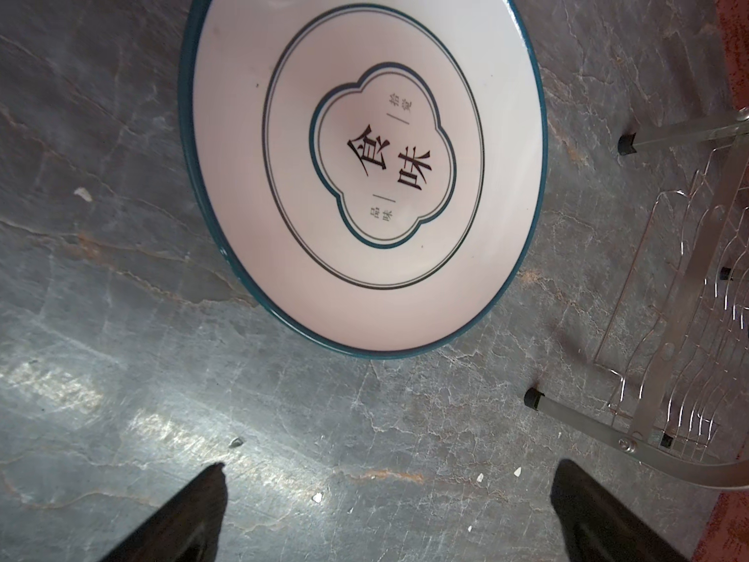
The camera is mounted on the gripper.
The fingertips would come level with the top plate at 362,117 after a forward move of 12.3 cm.
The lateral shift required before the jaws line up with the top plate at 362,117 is 1.4 cm left.
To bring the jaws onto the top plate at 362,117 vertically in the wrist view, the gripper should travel 8.6 cm up.
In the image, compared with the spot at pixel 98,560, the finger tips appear higher.
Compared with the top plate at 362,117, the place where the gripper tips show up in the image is lower.
